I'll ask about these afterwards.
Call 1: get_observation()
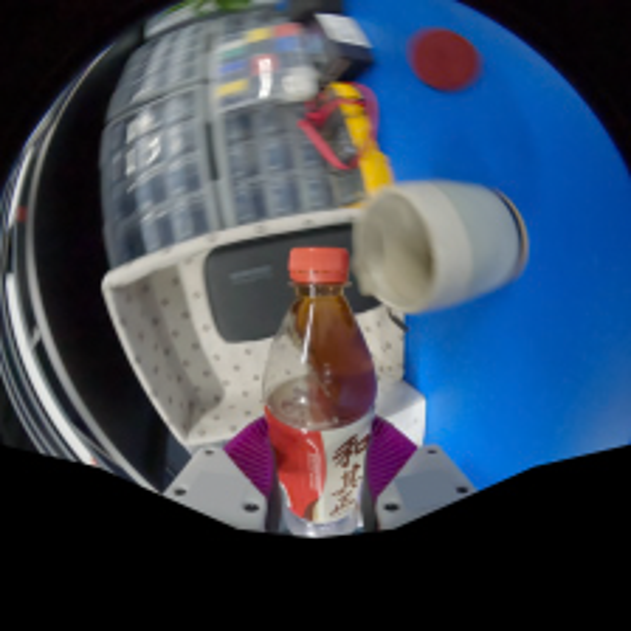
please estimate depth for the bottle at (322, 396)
About 9.5 centimeters from the camera.
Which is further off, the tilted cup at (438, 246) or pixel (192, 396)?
That would be pixel (192, 396).
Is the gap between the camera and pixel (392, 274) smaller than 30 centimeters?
Yes
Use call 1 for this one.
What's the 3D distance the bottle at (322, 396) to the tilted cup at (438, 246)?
Close to 8.2 centimeters.
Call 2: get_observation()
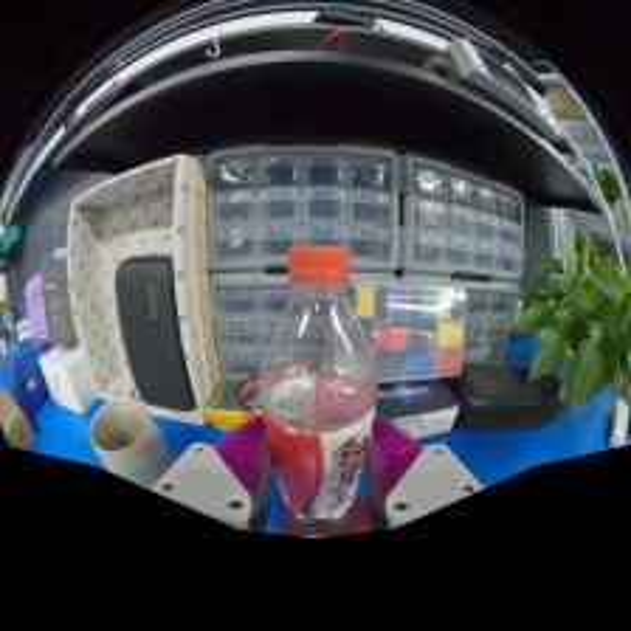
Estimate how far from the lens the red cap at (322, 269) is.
9.1 centimeters from the camera.
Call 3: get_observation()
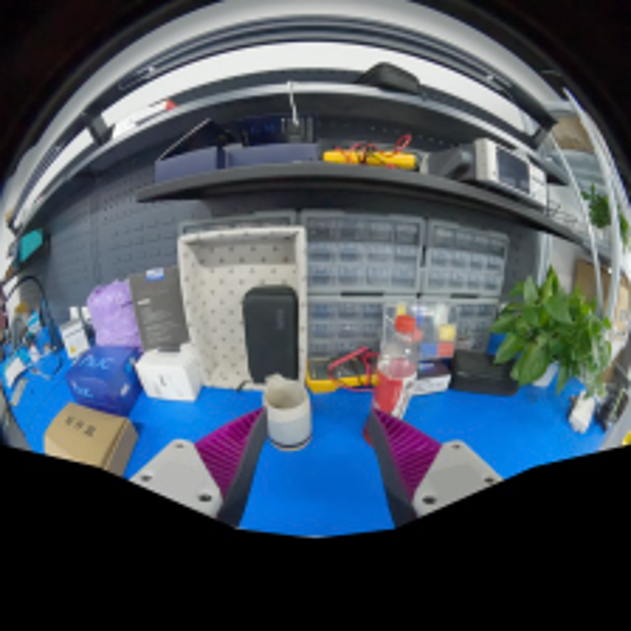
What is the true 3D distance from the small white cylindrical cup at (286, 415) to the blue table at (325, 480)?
Looks like 12.6 centimeters.
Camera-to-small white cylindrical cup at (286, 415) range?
I'd say 34.4 centimeters.
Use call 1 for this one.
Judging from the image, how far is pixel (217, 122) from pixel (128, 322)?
That's roughly 28.8 centimeters.
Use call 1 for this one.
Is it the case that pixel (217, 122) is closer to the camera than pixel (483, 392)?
No
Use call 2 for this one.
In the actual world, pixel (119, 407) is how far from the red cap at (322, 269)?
That's roughly 23.0 centimeters.
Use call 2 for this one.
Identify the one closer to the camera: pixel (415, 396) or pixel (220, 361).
Pretty sure it's pixel (415, 396).
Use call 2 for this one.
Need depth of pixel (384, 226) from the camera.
About 32.1 centimeters.
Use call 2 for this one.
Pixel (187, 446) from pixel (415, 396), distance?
About 30.1 centimeters apart.
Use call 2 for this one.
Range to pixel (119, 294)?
23.8 centimeters.
